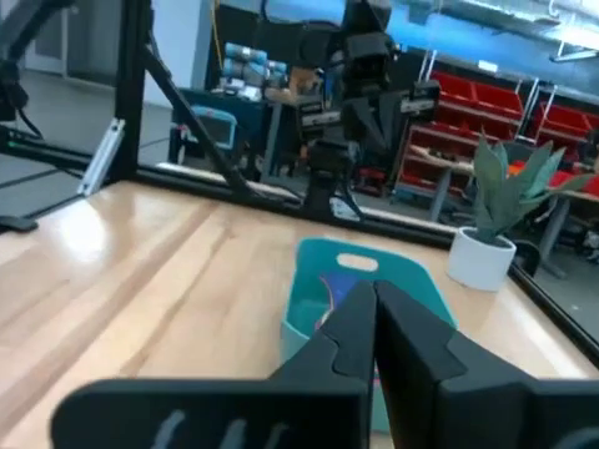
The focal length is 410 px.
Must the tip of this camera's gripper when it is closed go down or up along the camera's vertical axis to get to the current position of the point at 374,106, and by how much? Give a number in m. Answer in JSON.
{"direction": "up", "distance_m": 0.163}

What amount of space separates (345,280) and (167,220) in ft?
1.114

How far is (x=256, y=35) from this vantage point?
3602 millimetres

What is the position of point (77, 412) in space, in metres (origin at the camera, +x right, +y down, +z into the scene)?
(-0.020, 0.017, 0.037)

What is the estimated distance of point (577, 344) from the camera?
0.490m

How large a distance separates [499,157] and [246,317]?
421 mm

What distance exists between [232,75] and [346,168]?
89.41 inches

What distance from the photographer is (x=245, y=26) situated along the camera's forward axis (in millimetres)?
3634

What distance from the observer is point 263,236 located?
0.630 m

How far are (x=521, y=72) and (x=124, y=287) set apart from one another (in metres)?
5.329

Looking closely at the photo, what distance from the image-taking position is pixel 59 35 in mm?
4826

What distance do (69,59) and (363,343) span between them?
19.254ft

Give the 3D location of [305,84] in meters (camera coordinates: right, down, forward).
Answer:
(0.054, -1.163, 3.348)

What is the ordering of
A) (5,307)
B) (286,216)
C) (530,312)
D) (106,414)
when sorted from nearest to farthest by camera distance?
(106,414) < (5,307) < (530,312) < (286,216)

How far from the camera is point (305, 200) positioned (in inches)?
29.39

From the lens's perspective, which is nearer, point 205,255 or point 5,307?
point 5,307

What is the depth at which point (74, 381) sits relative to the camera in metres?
0.301

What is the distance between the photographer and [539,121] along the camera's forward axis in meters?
4.245

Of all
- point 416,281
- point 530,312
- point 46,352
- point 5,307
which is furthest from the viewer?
point 530,312

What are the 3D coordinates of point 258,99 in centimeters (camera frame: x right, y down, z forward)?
(-26.4, -83.7, 272.1)

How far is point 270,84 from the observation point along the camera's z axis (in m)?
2.935

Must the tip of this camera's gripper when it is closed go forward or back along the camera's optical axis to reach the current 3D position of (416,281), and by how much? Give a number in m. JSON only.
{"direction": "forward", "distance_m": 0.320}

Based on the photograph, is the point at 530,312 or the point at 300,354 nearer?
the point at 300,354

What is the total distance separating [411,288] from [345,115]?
0.222 metres

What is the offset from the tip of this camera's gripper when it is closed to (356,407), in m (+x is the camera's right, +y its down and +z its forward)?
(-0.014, -0.003, -0.073)

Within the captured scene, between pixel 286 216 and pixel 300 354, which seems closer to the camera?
pixel 300 354

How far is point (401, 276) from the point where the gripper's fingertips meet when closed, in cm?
34.9
